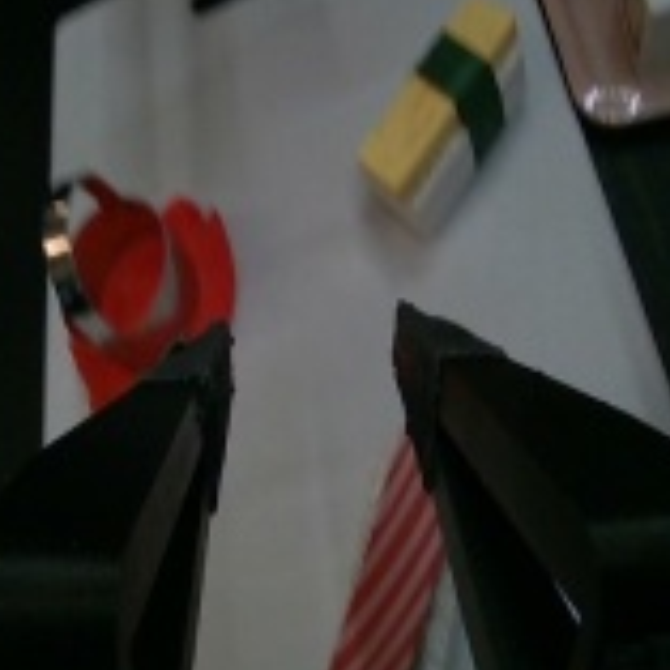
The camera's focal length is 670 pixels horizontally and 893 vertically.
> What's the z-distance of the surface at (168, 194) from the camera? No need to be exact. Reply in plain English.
It's about 0.35 metres away.
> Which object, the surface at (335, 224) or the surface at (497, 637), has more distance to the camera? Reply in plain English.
The surface at (335, 224) is farther.
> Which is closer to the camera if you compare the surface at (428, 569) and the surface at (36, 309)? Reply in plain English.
It looks like the surface at (428, 569) is nearer.
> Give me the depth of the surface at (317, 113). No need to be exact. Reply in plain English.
Maybe 0.34 metres.
